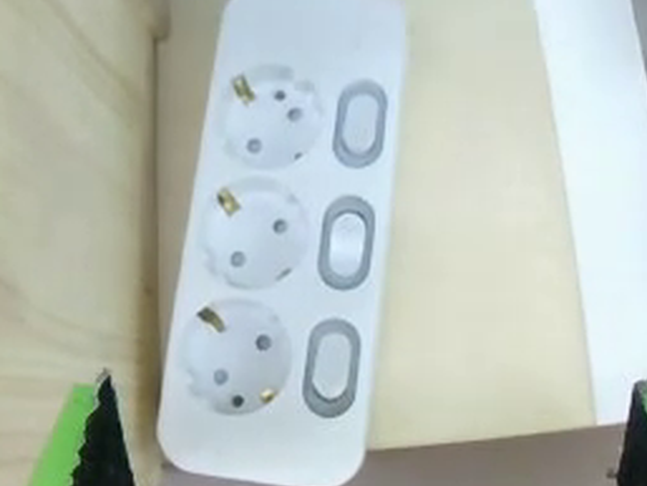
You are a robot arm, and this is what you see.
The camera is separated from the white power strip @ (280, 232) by 311 mm.
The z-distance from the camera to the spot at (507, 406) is 330 mm.
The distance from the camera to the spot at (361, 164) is 313 mm.
